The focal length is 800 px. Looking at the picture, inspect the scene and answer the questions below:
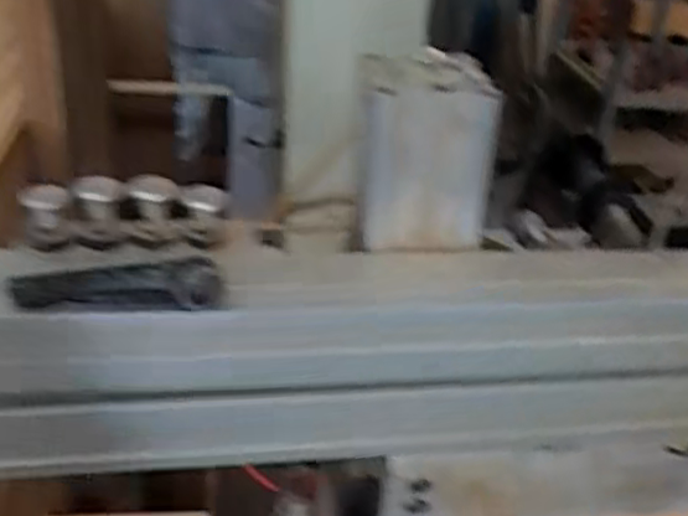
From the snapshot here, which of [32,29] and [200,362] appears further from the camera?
[32,29]

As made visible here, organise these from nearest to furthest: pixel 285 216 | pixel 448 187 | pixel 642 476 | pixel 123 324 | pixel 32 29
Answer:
pixel 123 324, pixel 448 187, pixel 642 476, pixel 285 216, pixel 32 29

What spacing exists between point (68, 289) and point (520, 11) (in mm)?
2401

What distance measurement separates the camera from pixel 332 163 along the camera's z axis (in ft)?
1.622

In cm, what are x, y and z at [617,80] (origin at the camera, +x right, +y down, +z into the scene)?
(93.0, -60.5, 265.2)

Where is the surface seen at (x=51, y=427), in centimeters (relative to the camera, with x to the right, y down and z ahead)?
(-14.2, 8.3, 40.5)

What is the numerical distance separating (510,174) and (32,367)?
2444 millimetres

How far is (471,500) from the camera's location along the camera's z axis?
18.45 inches

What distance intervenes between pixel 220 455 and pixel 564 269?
0.206 meters

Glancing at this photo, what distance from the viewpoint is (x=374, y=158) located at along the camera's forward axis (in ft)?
1.360

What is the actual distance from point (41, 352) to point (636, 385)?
309mm

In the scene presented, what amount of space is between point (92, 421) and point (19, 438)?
0.120ft

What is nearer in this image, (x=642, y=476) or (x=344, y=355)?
(x=344, y=355)

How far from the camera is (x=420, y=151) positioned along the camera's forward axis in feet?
1.334

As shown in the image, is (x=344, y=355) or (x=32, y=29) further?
(x=32, y=29)

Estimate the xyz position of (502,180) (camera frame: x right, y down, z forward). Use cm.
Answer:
(55.4, -27.1, 275.6)

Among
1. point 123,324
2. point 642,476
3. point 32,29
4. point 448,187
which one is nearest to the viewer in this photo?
point 123,324

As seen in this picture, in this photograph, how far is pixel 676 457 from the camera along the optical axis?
18.65 inches

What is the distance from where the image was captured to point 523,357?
420 millimetres

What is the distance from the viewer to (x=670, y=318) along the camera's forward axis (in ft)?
1.364

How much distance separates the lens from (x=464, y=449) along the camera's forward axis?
0.450 m

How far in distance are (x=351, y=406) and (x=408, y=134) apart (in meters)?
0.144

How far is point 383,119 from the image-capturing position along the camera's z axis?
40.2cm
